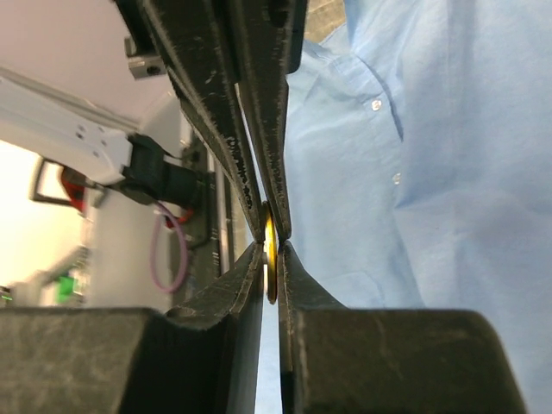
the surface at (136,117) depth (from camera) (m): 0.807
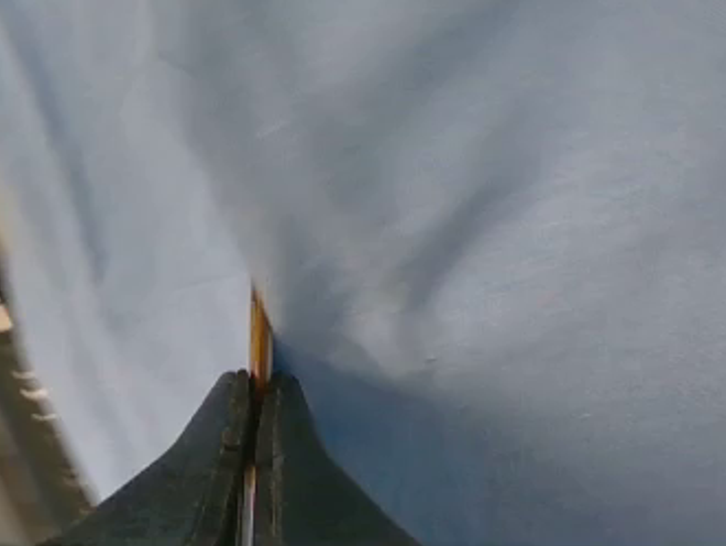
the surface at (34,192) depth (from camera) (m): 0.345
